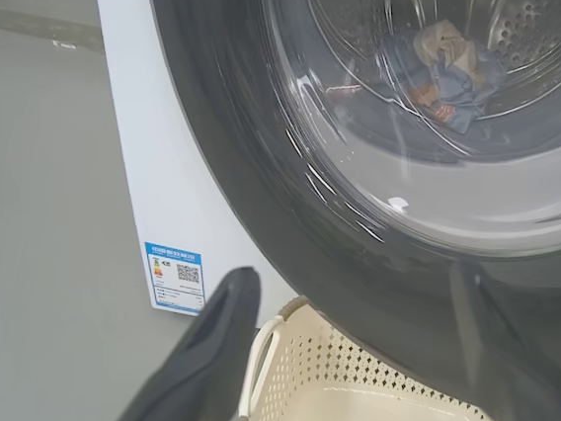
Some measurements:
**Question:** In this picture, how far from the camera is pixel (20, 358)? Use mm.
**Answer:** around 598 millimeters

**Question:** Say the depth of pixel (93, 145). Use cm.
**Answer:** around 94.4 centimeters

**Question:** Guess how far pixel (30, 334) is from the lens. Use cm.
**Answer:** around 62.3 centimeters

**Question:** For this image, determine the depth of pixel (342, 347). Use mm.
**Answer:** around 544 millimeters

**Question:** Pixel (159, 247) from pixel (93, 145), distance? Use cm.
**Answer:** around 46.1 centimeters

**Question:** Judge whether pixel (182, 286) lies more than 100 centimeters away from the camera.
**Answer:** no

